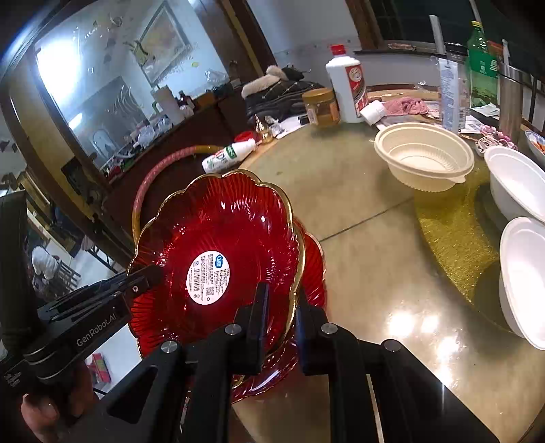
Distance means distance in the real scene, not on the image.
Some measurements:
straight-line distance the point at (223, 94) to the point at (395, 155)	127.3 centimeters
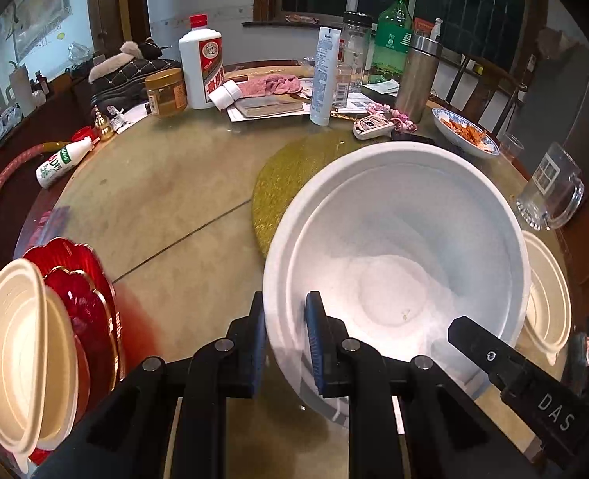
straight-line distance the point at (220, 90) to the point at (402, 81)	34.9 centimeters
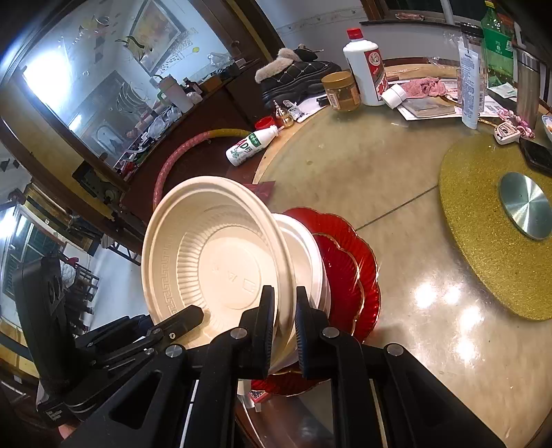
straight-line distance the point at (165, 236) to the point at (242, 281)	7.9 centimeters
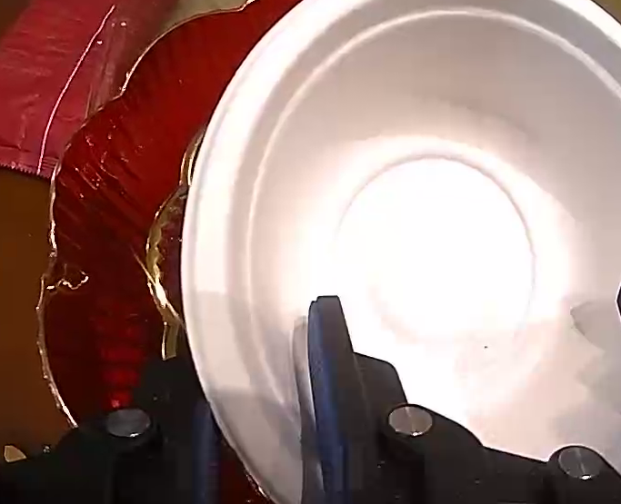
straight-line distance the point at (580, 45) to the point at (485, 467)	10.4 centimeters
